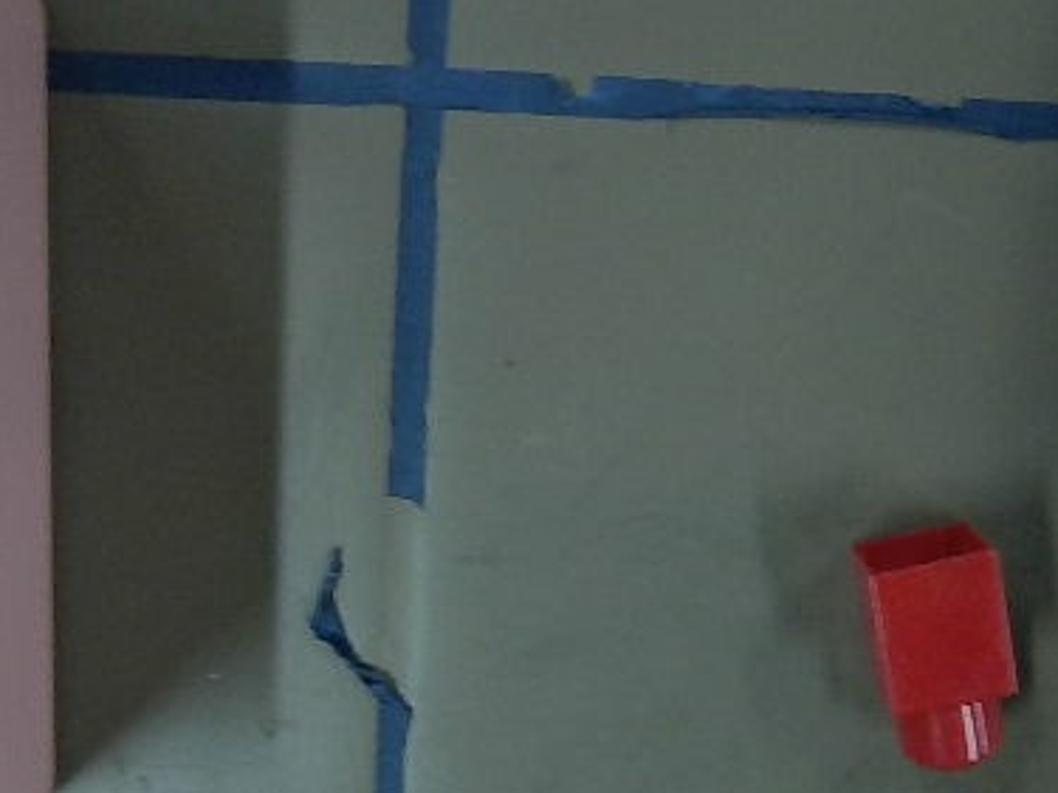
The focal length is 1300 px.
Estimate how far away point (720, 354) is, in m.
0.33
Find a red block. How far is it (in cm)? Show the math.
Position in the image: (943, 644)
Edges: (922, 530), (966, 766)
Apparent span = sqrt((966 - 922)**2 + (766 - 530)**2) = 240 px
Physical span ~ 6.0 cm
Depth = focal length * physical span / apparent span = 1300 * 6.0 / 240 = 32.5 cm
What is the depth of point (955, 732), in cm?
32.2
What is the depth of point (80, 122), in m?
0.33
